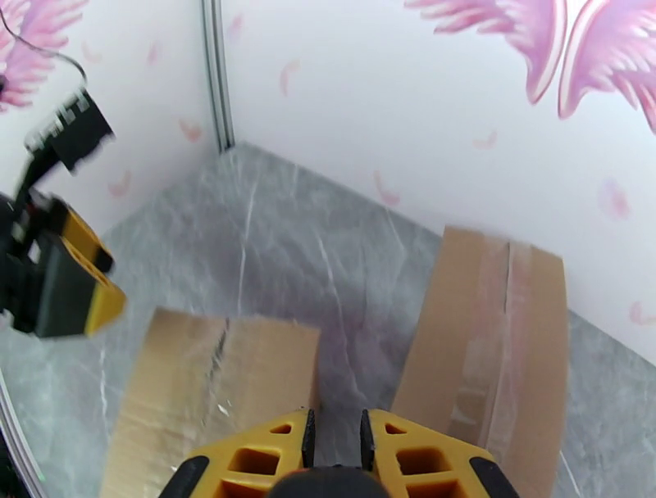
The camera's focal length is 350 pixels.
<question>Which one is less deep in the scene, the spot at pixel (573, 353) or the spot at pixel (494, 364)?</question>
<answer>The spot at pixel (494, 364).</answer>
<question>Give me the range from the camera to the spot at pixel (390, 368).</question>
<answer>Approx. 15.5 in.</answer>
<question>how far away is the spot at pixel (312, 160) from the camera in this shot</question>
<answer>Approx. 24.9 in.</answer>
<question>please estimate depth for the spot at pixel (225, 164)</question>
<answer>Approx. 26.1 in.</answer>
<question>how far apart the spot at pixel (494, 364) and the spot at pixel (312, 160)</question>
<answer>Approx. 20.0 in.</answer>
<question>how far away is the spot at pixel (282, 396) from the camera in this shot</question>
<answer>Approx. 8.0 in.</answer>
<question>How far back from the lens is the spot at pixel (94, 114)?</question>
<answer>Approx. 6.4 in.</answer>
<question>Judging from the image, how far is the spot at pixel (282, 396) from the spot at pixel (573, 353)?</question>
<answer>Approx. 17.1 in.</answer>
